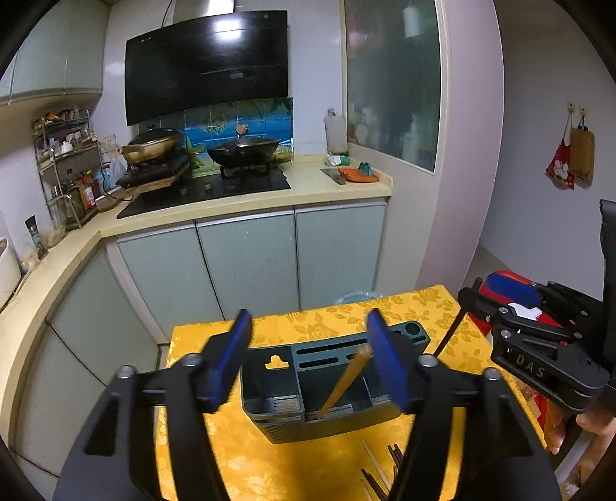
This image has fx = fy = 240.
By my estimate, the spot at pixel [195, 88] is 823 millimeters from the camera.
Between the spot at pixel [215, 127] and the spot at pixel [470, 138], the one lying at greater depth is the spot at pixel [215, 127].
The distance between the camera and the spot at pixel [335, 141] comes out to 1163 millimeters.
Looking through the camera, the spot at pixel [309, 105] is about 1118 millimeters away.
